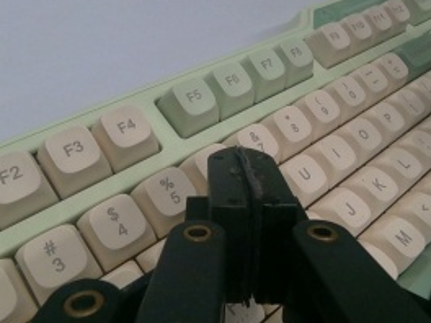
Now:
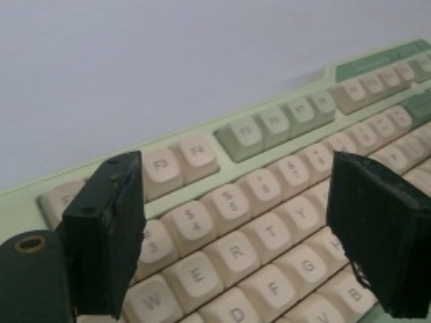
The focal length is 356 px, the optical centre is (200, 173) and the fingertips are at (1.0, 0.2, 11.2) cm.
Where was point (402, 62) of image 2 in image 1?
[395, 0]
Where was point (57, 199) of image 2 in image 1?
out of view
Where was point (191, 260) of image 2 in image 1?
[119, 274]
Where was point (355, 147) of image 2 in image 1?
[338, 108]
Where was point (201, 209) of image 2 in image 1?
[130, 205]
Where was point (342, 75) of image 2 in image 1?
[321, 20]
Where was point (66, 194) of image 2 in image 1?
out of view
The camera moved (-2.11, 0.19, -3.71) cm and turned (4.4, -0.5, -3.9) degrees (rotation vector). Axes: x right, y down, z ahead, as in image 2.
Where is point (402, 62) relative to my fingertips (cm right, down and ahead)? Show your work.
Match in image 1: (395, 0)
Lens distortion: small
Without the rotation = (395, 0) rotated by (-4.4, 0.5, 3.9) degrees = (403, 45)
Shift in y = 45 - 62 = -17 px
Pixels from centre = 45 - 173 = -128 px
Depth = (focal length * move down - pixels from centre * move ahead) / shift = (356 * 0.19 - (-128) * (-3.71)) / (-17) = (67.64 - 474.88) / (-17) = -407.24 / (-17) = 24.0 cm
Right of the camera = (x - centre x) * depth / focal length = (402 - 200) * 24.0 / 356 = 13.6 cm
Down from the camera = (y - centre y) * depth / focal length = (62 - 173) * 24.0 / 356 = -7.5 cm
Offset = (right, down, depth) - fingertips = (13.6, -7.5, 24.0) - (1.0, 0.2, 11.2) = (12.6, -7.7, 12.8) cm
Would closing now pinch that exact spot? no
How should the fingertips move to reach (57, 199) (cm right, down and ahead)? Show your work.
Match in image 1: out of view, so can't triangulate
Depth ≈ 12.6 cm
Right of the camera = (x - centre x) * depth / focal length = (57 - 200) * 12.6 / 356 = -5.1 cm
Down from the camera = (y - centre y) * depth / focal length = (199 - 173) * 12.6 / 356 = 0.9 cm
Offset = (right, down, depth) - fingertips = (-5.1, 0.9, 12.6) - (1.0, 0.2, 11.2) = (-6.1, 0.7, 1.4) cm
Would closing now pinch that exact spot? no
